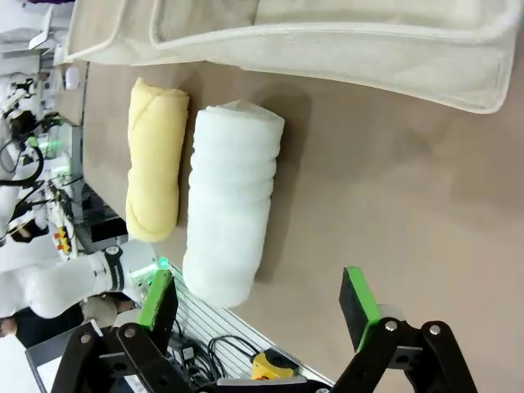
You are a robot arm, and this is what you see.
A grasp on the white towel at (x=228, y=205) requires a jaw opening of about 8 centimeters.
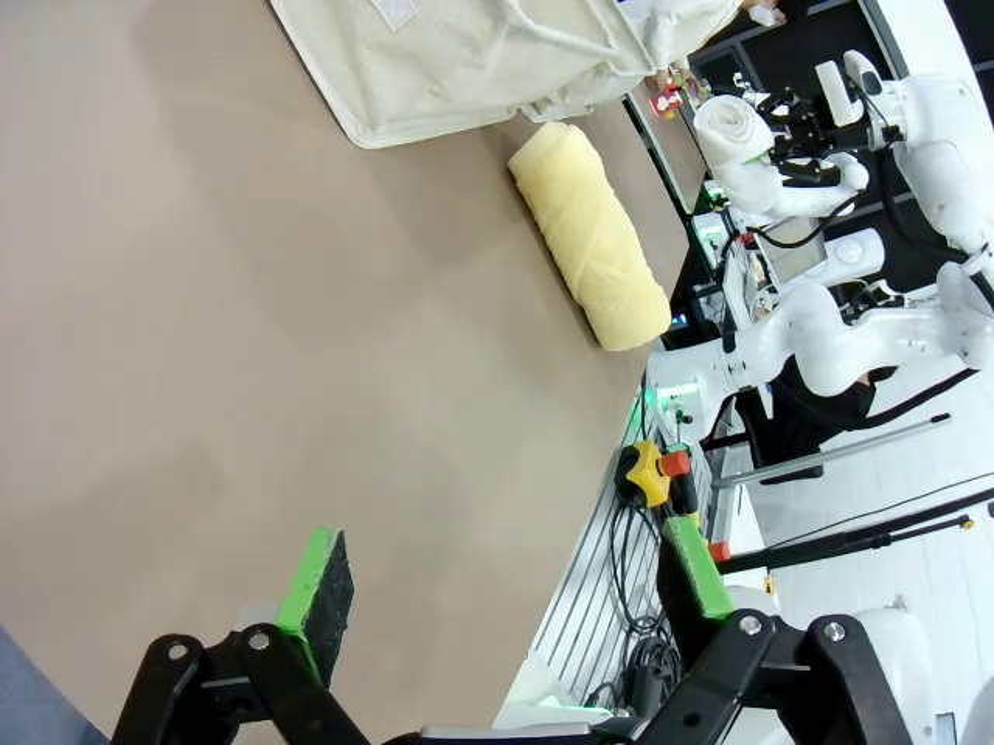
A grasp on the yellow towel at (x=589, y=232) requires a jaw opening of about 8 centimeters.
